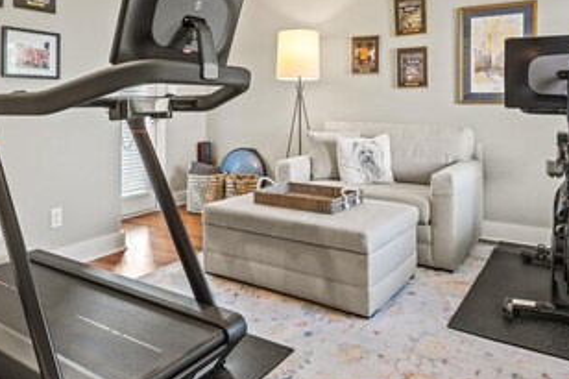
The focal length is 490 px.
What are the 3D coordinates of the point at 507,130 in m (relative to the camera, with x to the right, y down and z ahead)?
(1.78, -0.51, 4.13)

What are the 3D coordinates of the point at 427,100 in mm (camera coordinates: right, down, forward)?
(1254, -815, 4440)

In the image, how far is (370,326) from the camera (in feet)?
8.79

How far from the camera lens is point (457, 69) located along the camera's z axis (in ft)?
14.0

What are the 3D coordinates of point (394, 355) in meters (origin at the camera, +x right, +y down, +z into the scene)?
(0.48, 0.72, 2.40)

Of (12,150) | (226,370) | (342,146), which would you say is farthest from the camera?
(342,146)

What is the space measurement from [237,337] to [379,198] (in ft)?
5.93

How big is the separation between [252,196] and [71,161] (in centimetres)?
132

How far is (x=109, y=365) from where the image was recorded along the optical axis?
74.2 inches

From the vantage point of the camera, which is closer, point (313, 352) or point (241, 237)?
point (313, 352)

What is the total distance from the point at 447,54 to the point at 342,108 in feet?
3.66

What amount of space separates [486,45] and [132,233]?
3406mm

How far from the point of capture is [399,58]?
14.8 feet

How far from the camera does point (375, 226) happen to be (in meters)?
2.80

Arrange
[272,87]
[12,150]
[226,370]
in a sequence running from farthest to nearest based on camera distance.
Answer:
[272,87], [12,150], [226,370]

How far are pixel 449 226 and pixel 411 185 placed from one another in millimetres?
667

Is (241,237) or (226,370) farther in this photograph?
(241,237)

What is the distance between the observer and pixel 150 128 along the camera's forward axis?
528 cm

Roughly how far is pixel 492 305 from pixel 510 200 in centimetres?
153

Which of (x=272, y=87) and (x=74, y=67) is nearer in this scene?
(x=74, y=67)

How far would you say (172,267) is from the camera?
3510 millimetres

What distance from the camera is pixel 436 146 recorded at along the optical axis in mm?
4049

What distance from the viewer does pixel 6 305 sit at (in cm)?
232
